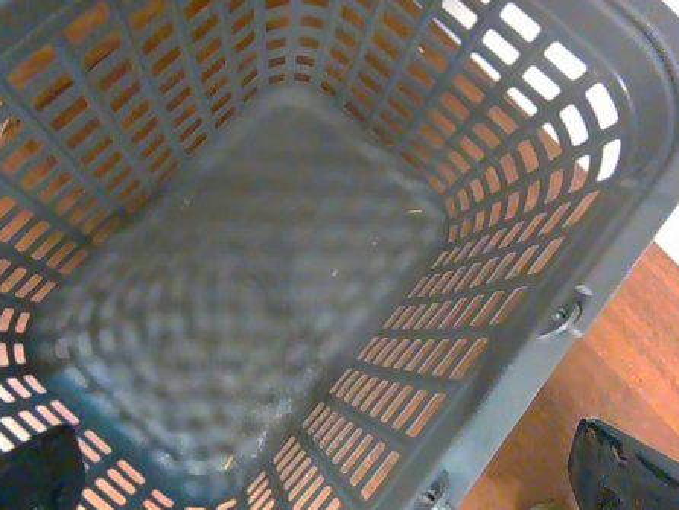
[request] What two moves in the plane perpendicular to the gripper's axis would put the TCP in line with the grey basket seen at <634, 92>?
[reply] Right: 16.1 centimetres, then up: 4.5 centimetres.
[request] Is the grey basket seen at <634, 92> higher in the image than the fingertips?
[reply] Yes.
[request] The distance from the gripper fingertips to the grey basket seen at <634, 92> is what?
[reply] 26.5 centimetres.
